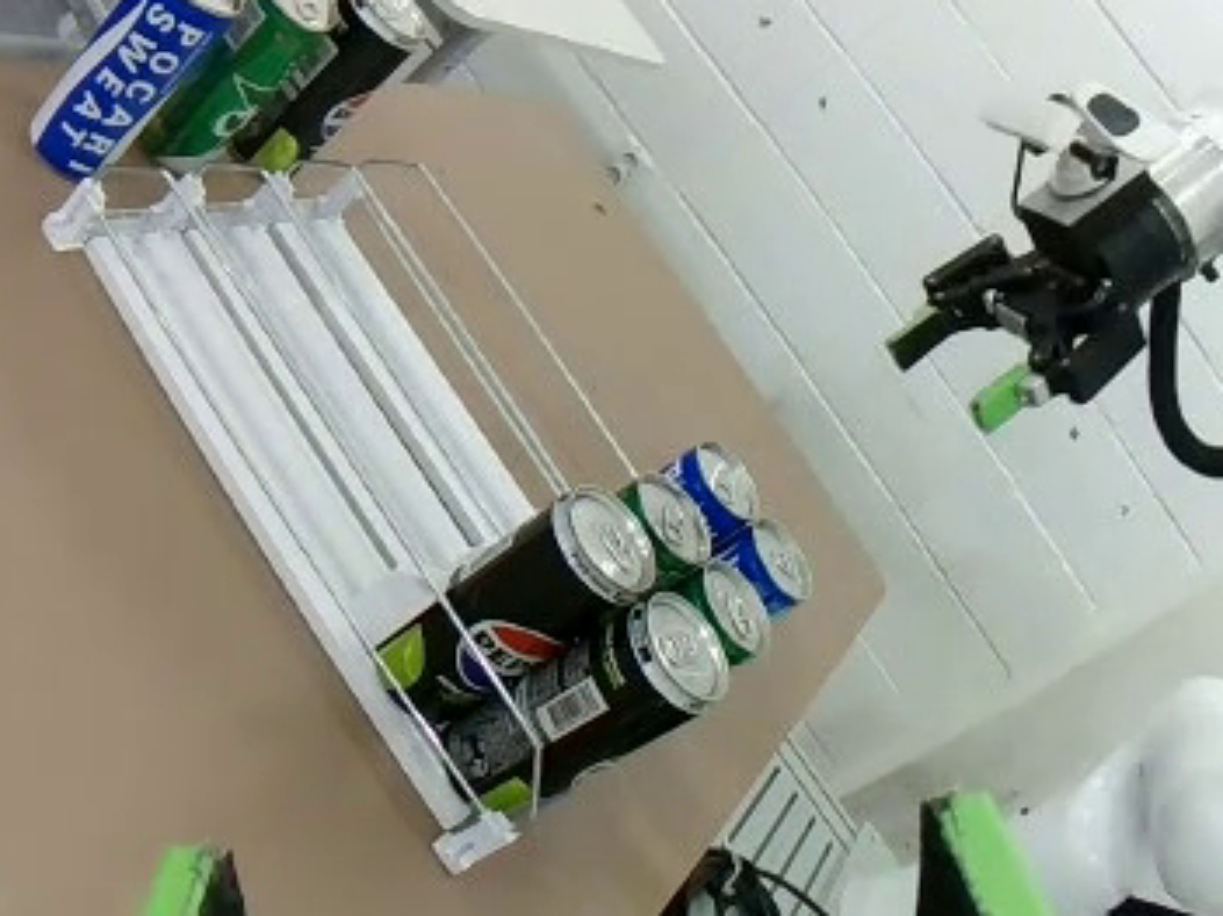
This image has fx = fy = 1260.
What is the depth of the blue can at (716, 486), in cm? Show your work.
Actual size ≈ 4.8 cm
Edges: (690, 451), (744, 524)
Apparent size = √((744 - 690)² + (524 - 451)²) = 91 px
Depth = focal length × actual size / apparent size = 1260 × 4.8 / 91 = 66.5 cm
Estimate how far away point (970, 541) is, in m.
2.107
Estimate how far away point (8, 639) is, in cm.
45.1
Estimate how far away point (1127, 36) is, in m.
1.859
